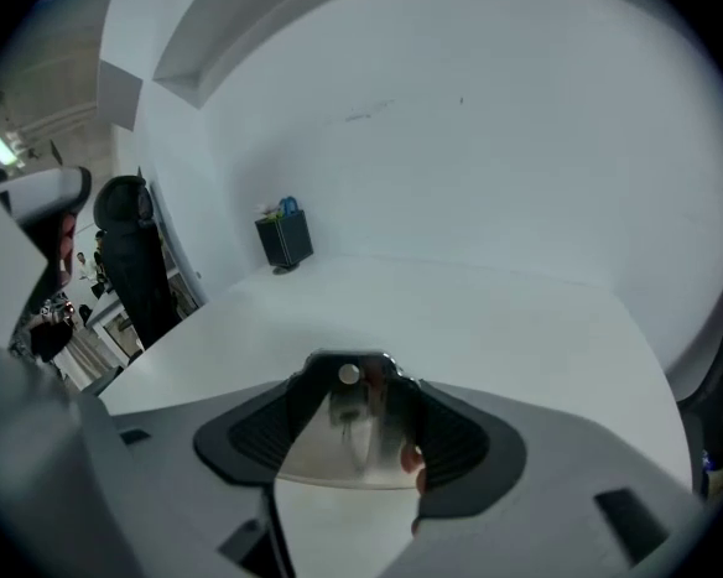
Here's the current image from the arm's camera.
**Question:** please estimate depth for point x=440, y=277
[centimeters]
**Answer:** 31.8 centimetres

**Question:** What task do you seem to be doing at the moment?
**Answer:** Holding a shiny object over a table

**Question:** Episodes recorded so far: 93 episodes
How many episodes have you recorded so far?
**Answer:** 93 episodes

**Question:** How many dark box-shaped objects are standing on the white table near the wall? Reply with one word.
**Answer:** One

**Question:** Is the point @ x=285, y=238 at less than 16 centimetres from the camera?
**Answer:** no

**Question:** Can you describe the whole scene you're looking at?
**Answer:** My gripper jaws are over a mostly bare white table set against white walls, and they seem to be holding something shiny. A dark, box-like object with something colourful on top stands toward the back left. Beyond the table on the left is a cluttered room with people in the background.

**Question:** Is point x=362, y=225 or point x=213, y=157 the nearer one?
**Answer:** point x=362, y=225

